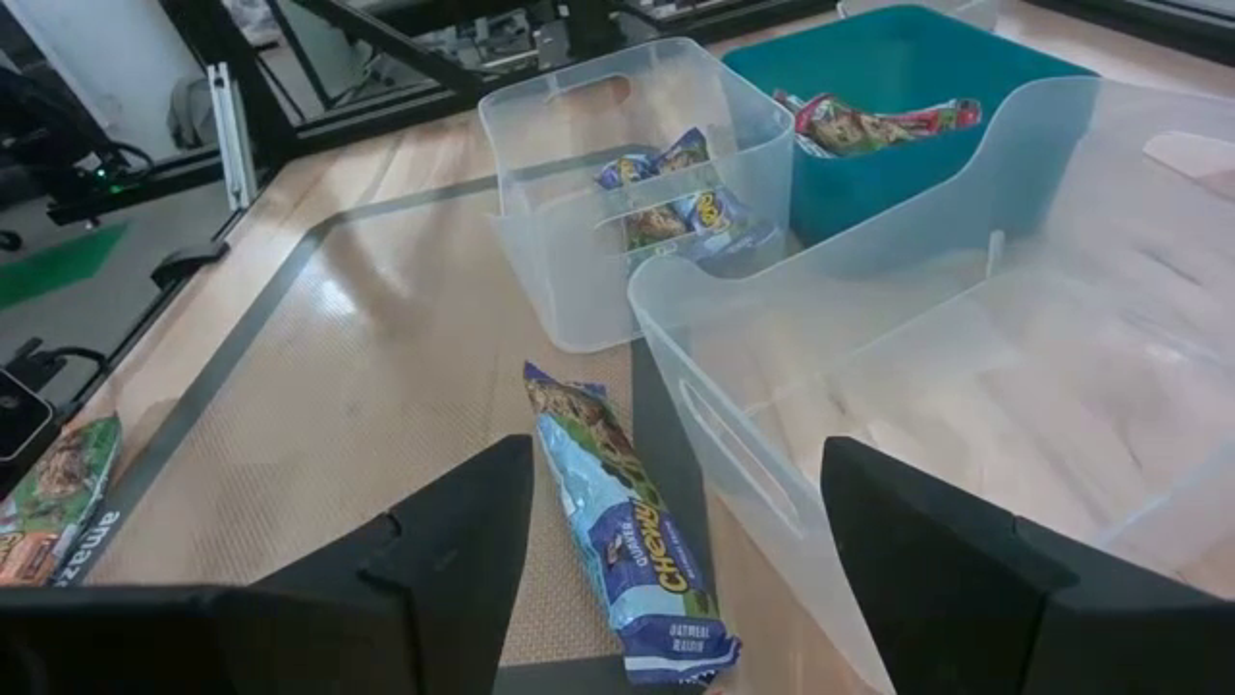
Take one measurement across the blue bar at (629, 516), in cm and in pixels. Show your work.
Physical size ≈ 3.1 cm
Endpoints: (575, 545), (661, 500)
Size in pixels = √((661 − 575)² + (545 − 500)²) = 97 px
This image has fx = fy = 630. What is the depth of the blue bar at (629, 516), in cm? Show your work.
Depth = focal length × physical size / size in pixels = 630 × 3.1 / 97 = 20.1 cm
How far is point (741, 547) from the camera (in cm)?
20.9
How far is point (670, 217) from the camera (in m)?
0.264
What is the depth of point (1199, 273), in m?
0.253
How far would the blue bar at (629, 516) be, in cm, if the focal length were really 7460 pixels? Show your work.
Depth = focal length × physical size / size in pixels = 7460 × 3.1 / 97 = 238.4 cm
